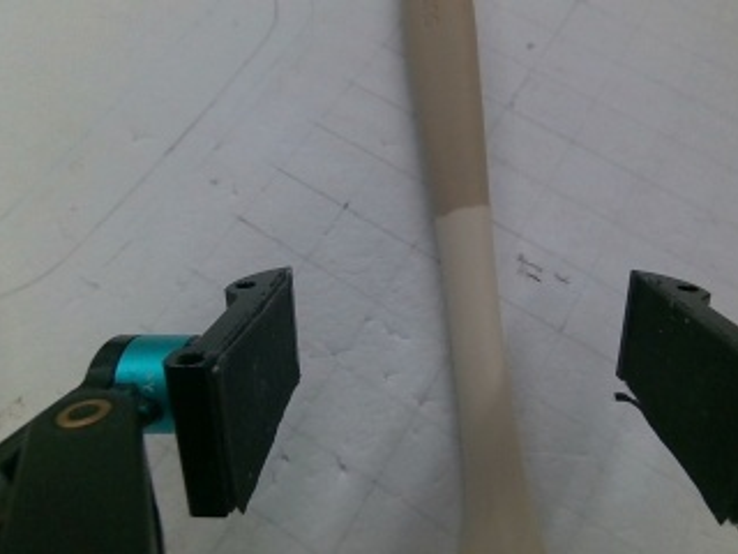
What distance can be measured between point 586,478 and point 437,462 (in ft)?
0.12

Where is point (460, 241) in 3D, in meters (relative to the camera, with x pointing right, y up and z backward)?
(0.025, 0.010, -0.135)

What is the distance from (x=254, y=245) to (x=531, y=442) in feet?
0.30

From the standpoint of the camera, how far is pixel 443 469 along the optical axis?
123mm

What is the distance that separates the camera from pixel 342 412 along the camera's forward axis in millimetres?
129

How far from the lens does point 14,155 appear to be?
0.16 meters

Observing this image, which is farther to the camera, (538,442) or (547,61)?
(547,61)

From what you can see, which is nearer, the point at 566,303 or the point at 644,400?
the point at 644,400

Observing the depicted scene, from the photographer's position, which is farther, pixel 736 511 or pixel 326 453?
pixel 326 453

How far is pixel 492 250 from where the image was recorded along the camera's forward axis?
13.6 cm

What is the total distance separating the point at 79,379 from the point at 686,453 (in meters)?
0.14

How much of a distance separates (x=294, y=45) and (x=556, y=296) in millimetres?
120

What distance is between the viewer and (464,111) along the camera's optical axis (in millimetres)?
142

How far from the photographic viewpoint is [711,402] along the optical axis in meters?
0.07

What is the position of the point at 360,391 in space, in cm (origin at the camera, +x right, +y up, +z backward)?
(-0.2, -3.0, -13.1)

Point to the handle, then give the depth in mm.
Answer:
(464,278), 135 mm

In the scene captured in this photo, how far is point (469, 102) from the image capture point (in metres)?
0.14

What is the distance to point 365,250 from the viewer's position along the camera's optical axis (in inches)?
5.69
